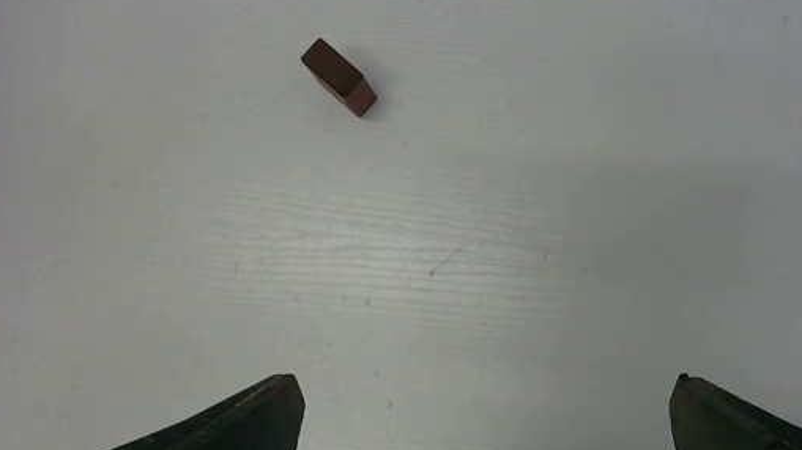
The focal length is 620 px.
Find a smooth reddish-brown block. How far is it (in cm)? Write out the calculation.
Position in the image: (337, 76)
Endpoints: (311, 48), (370, 107)
Span in the image = sqrt((370 - 311)**2 + (107 - 48)**2) = 83 px
Actual span ~ 3.8 cm
Depth = focal length * actual span / span in the image = 620 * 3.8 / 83 = 28.4 cm
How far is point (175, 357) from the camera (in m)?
0.315
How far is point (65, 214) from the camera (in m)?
0.322
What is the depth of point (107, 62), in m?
0.325
